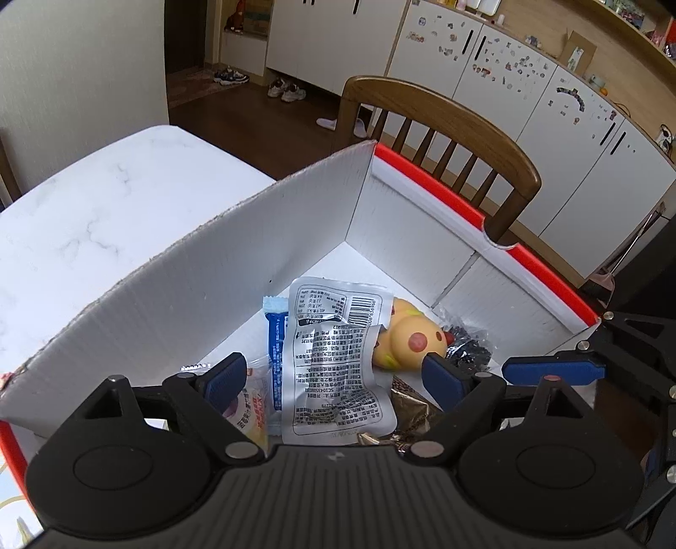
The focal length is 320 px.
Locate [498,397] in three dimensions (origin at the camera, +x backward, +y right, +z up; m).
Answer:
(-0.083, 0.050, -0.035)

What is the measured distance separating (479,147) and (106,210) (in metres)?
0.64

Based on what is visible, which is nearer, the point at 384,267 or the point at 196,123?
the point at 384,267

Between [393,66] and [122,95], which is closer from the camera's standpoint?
[122,95]

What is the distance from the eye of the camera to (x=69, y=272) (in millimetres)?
215

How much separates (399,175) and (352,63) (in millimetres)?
1871

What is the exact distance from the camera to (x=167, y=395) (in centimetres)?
8.3

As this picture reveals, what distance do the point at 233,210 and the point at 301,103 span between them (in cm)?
229.4

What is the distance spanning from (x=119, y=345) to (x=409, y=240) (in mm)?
208

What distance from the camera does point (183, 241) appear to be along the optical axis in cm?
12.7

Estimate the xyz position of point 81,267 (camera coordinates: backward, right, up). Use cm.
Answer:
(-22.1, -23.2, 1.2)

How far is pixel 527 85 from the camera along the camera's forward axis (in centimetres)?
109.6

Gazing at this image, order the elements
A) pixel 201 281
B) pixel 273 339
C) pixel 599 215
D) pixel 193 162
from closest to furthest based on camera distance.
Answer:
pixel 201 281, pixel 273 339, pixel 193 162, pixel 599 215

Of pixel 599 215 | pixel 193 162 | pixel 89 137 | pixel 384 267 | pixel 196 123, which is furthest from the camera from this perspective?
pixel 196 123

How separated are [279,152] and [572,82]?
160.3cm

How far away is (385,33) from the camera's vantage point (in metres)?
1.35

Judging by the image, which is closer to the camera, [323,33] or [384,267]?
[384,267]

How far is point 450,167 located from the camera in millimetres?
1621

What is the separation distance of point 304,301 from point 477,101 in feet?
5.39

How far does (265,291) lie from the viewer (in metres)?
0.23

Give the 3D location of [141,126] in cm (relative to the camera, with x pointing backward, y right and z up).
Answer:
(-87.9, -69.7, 55.9)

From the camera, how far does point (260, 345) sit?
0.22m

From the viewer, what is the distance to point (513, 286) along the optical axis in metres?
0.20
